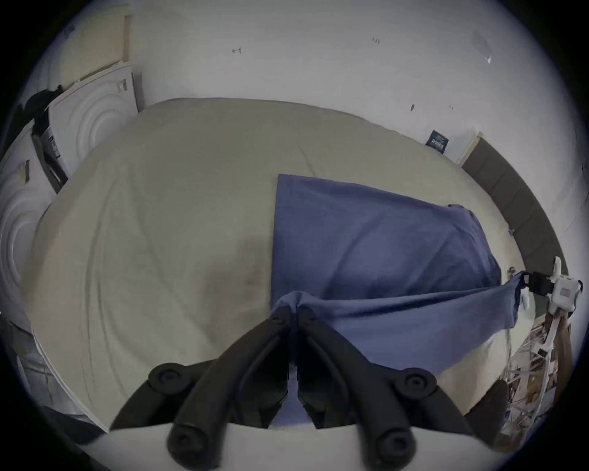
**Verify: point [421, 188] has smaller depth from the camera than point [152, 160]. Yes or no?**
no

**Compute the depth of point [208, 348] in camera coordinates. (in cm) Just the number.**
13.8

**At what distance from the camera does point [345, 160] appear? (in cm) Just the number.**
37.7

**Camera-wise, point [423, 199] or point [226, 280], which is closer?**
point [226, 280]

